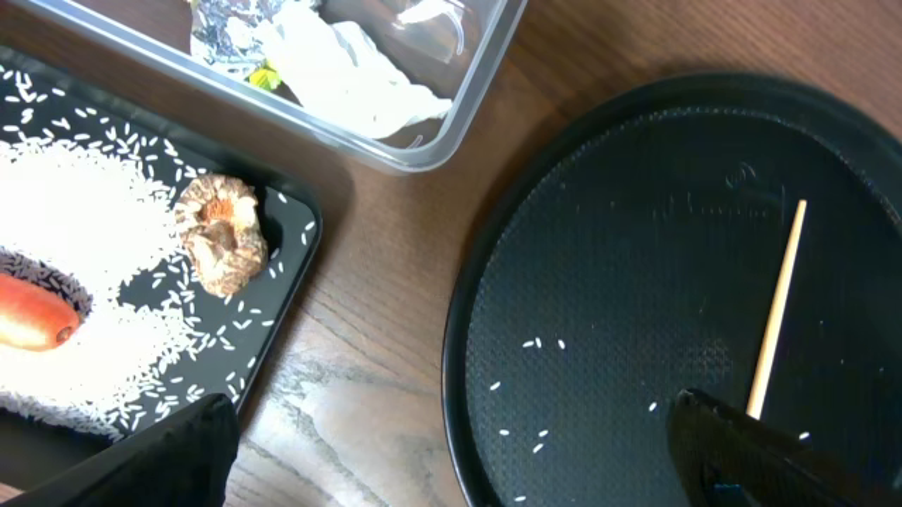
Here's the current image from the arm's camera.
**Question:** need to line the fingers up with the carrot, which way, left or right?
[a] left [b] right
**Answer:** a

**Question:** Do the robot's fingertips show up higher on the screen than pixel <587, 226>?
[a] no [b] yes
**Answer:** a

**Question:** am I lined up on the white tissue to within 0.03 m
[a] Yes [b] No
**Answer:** b

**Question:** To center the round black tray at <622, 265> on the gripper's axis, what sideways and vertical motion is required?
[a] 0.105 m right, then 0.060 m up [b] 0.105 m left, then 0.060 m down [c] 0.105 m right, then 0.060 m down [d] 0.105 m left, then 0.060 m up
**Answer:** c

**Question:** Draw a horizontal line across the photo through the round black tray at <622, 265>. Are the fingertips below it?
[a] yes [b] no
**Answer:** a

